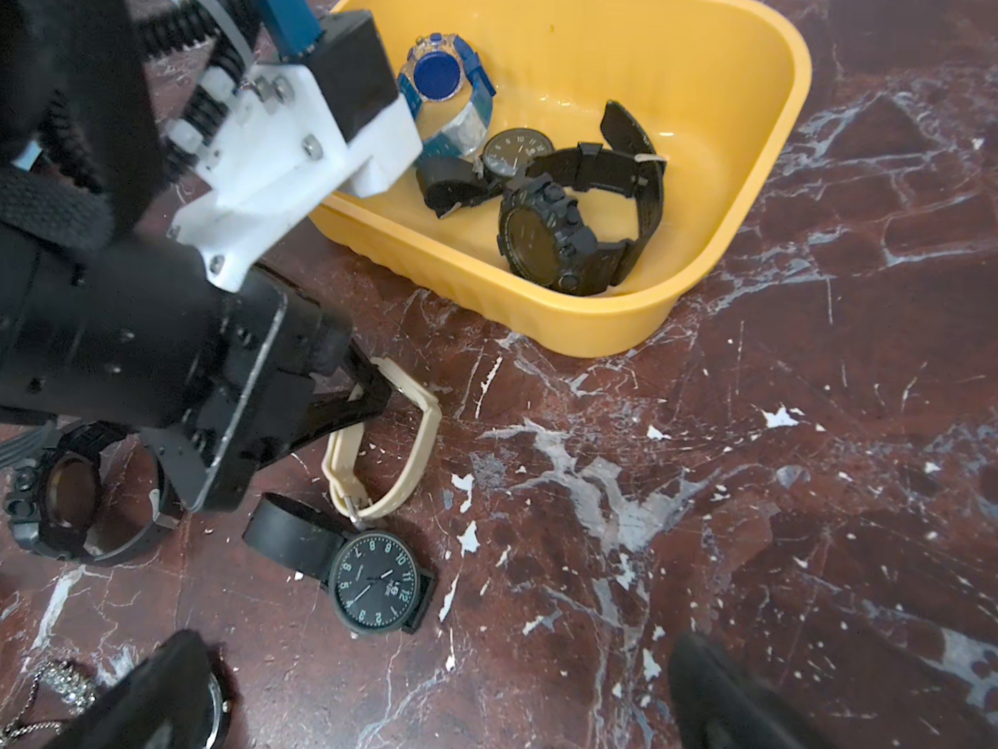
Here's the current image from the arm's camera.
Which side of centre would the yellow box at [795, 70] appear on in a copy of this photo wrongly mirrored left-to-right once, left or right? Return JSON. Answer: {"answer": "left"}
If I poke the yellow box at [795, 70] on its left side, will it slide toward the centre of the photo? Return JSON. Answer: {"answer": "no"}
